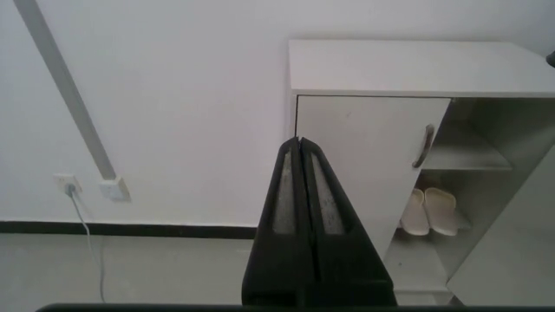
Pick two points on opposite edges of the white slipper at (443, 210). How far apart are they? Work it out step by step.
Real size ≈ 7.9 cm
Edges: (426, 212), (454, 210)
Size in pixels = √((454 - 426)² + (212 - 210)²) = 28 px
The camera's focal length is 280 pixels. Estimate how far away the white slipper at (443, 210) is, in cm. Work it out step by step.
Distance = focal length × real size / size in pixels = 280 × 7.9 / 28 = 79.0 cm
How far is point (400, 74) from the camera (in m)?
0.464
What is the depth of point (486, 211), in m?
0.681
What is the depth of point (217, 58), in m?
0.669
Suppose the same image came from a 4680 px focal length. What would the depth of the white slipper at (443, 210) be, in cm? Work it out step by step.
Distance = focal length × real size / size in pixels = 4680 × 7.9 / 28 = 1320.4 cm
